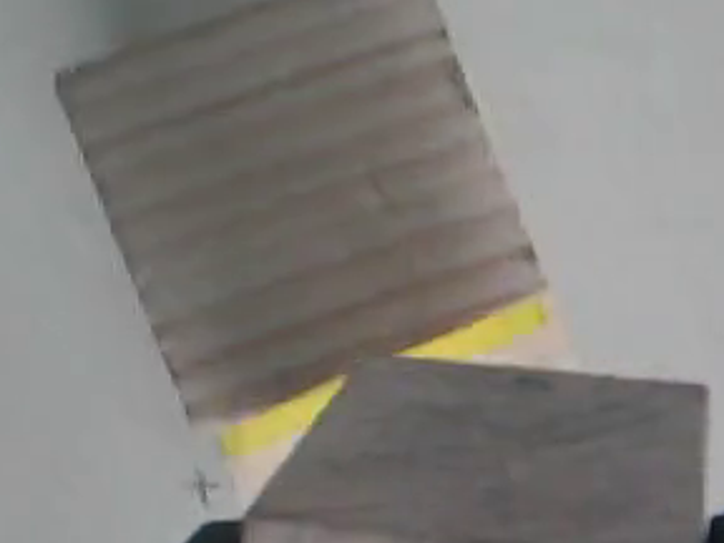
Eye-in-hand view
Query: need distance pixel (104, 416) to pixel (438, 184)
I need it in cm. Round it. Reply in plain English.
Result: Pixel (438, 184) lies at a distance from pixel (104, 416) of about 21 cm.
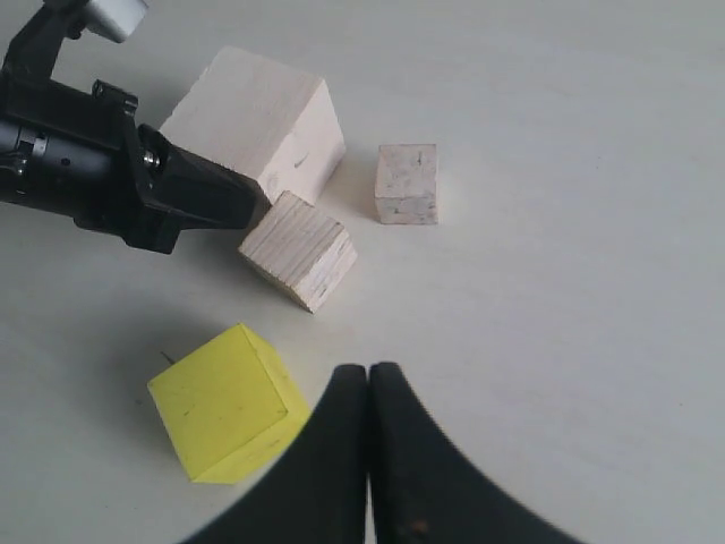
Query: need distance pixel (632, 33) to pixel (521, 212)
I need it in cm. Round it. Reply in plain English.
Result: Pixel (521, 212) lies at a distance from pixel (632, 33) of about 17 cm.
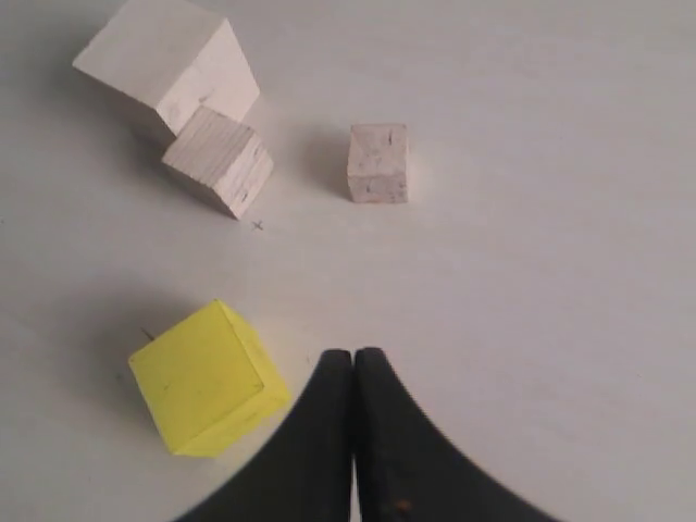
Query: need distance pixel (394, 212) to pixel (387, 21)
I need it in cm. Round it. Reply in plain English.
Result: Pixel (387, 21) lies at a distance from pixel (394, 212) of about 17 cm.
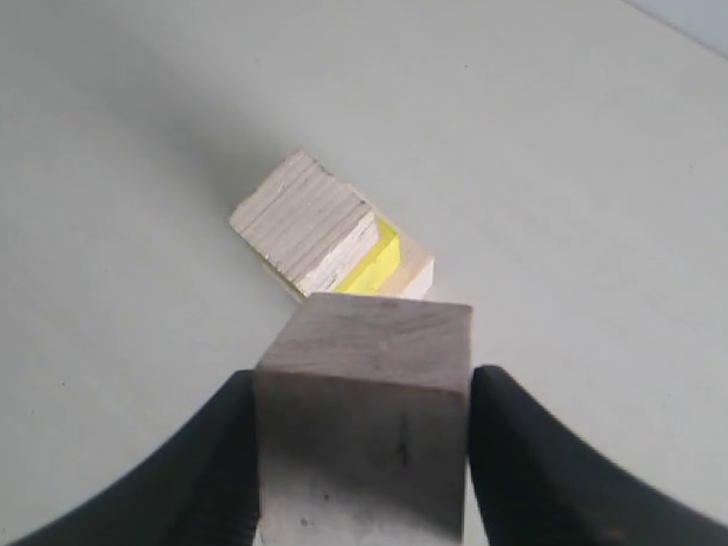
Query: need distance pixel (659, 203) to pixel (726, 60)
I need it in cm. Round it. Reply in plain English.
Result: Pixel (726, 60) lies at a distance from pixel (659, 203) of about 13 cm.
